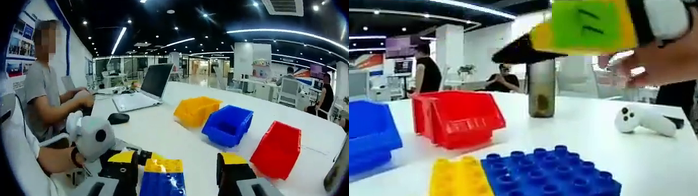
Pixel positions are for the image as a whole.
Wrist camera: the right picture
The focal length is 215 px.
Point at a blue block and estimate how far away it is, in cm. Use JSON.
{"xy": [549, 190], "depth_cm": 10.0}
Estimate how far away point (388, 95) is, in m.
2.681
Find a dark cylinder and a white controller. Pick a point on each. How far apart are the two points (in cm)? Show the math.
Dark cylinder: at (544, 88), depth: about 55.0 cm
White controller: at (650, 121), depth: about 36.3 cm
Offset across the image: about 20.6 cm
Depth offset = 55.0 - 36.3 = 18.7 cm
Total distance = sqrt(offset across the image^2 + depth offset^2) = sqrt(20.6^2 + 18.7^2) = 27.8 cm
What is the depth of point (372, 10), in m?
3.706
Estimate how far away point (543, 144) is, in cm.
34.7
